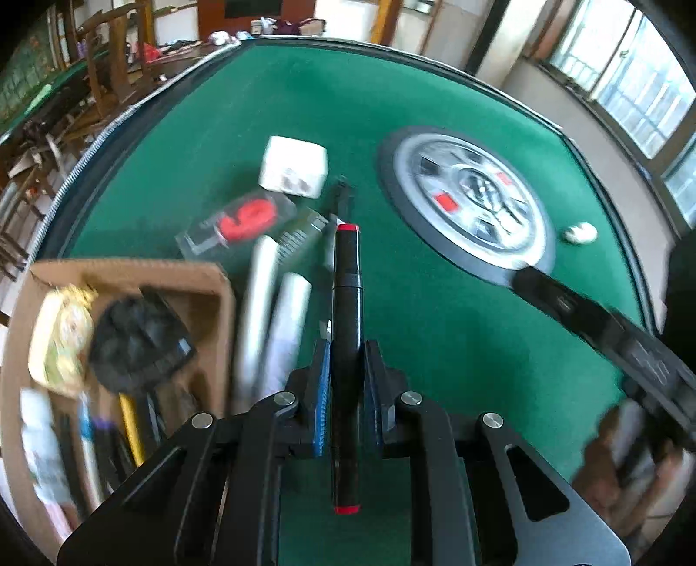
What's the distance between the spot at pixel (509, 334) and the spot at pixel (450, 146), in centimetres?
22.9 cm.
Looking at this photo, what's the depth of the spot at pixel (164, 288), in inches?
5.3 in.
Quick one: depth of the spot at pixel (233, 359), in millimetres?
138 mm.
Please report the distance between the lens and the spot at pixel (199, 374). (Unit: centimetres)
13.2 cm.
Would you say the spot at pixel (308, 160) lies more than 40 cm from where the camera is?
Nope.
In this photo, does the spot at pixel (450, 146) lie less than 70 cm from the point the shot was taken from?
Yep.
